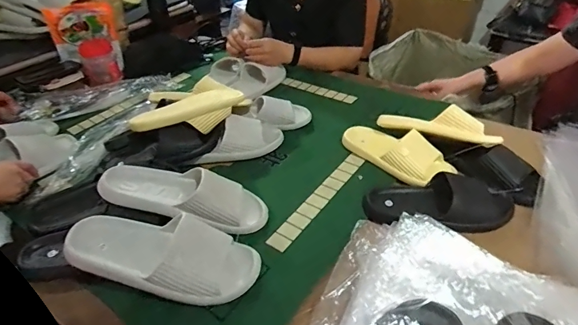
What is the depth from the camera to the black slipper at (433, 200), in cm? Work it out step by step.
Opposite edges: (364, 196), (514, 213)
Real span parallel to the image plane ≈ 28.1 cm
Span in the image = √((514 − 364)² + (213 − 196)²) = 151 px
Focal length ≈ 390 px
Distance from the camera = focal length × real span ÷ span in the image = 390 × 28.1 ÷ 151 = 72.6 cm
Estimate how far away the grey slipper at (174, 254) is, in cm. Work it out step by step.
Opposite edges: (77, 222), (255, 281)
Real span parallel to the image plane ≈ 28.9 cm
Span in the image = √((255 − 77)² + (281 − 222)²) = 188 px
Distance from the camera = focal length × real span ÷ span in the image = 390 × 28.9 ÷ 188 = 60.0 cm
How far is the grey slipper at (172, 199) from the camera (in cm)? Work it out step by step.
Opposite edges: (102, 173), (268, 215)
Real span parallel to the image plane ≈ 30.6 cm
Span in the image = √((268 − 102)² + (215 − 173)²) = 171 px
Distance from the camera = focal length × real span ÷ span in the image = 390 × 30.6 ÷ 171 = 69.8 cm
